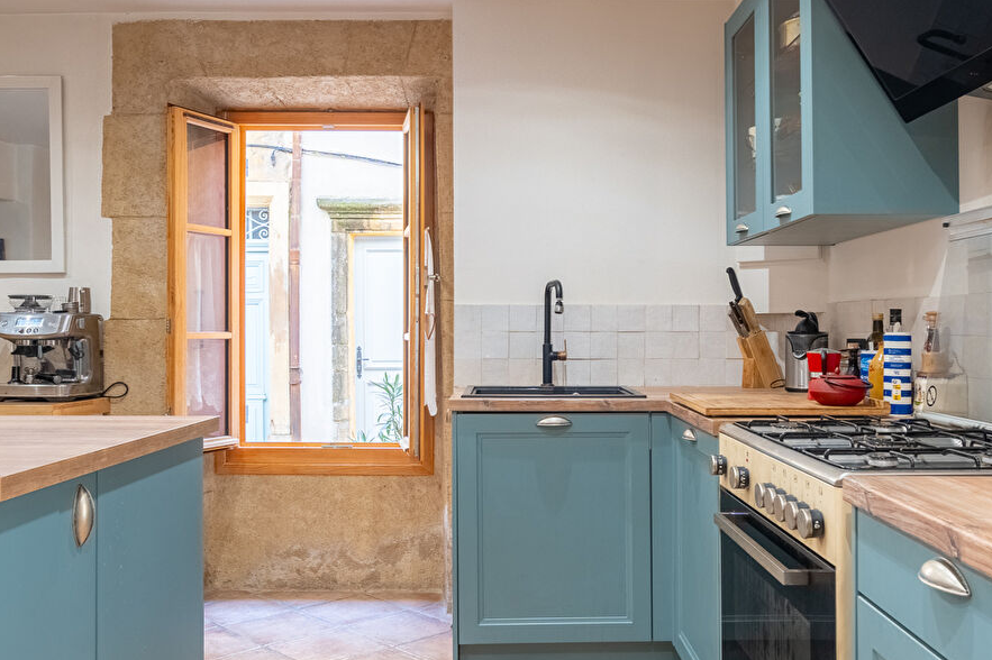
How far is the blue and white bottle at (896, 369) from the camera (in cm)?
233.6
